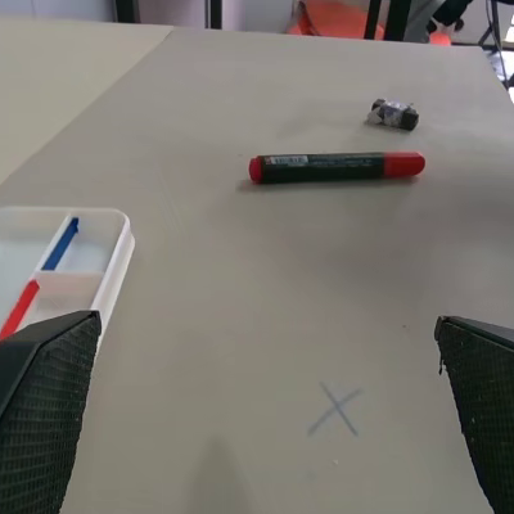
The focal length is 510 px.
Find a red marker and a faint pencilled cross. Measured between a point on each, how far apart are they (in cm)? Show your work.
Red marker: at (354, 166), depth ≈ 34.9 cm
Faint pencilled cross: at (336, 407), depth ≈ 21.1 cm
Difference in the image plane ≈ 14.3 cm
Depth difference = 34.9 − 21.1 = 13.8 cm
Distance = √(difference in the image plane² + depth difference²) = √(14.3² + 13.8²) = 19.9 cm
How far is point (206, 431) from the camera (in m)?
0.198
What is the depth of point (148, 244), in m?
0.288
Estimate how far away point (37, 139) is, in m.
0.401
